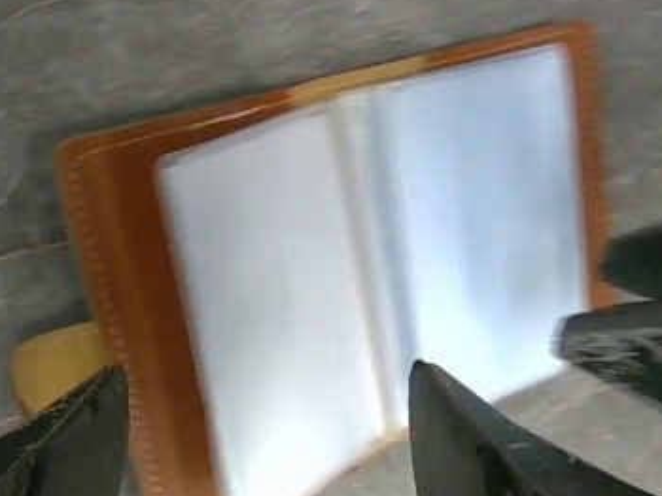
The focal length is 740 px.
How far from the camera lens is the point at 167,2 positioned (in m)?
0.169

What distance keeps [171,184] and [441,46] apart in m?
0.086

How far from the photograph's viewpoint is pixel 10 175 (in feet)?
0.517

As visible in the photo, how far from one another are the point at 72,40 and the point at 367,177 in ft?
0.259

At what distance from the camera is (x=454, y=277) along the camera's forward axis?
0.689ft

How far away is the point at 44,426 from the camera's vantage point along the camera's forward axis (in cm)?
10.6

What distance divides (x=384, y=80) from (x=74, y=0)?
0.261 ft

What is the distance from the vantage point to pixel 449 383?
5.28 inches

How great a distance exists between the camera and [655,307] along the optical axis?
17.3 centimetres

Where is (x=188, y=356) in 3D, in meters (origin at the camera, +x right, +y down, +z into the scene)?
(-0.035, 0.026, 0.176)

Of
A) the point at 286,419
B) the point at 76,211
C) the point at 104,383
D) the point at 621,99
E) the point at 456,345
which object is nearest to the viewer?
the point at 104,383

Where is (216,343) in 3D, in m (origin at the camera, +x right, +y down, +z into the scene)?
(-0.028, 0.023, 0.177)

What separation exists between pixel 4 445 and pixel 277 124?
10.7 cm

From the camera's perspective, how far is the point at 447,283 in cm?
20.9

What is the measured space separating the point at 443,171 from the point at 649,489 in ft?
0.529

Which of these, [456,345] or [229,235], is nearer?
[229,235]

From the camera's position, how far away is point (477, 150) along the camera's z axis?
20.9 cm

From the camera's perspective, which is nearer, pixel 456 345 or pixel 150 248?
pixel 150 248

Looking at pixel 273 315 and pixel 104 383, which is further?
pixel 273 315

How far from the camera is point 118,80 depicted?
0.544 feet

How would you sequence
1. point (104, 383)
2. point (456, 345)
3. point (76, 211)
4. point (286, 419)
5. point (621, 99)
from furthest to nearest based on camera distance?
point (621, 99) → point (456, 345) → point (286, 419) → point (76, 211) → point (104, 383)

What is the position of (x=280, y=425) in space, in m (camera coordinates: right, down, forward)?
(-0.013, 0.045, 0.188)

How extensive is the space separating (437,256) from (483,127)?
38 mm
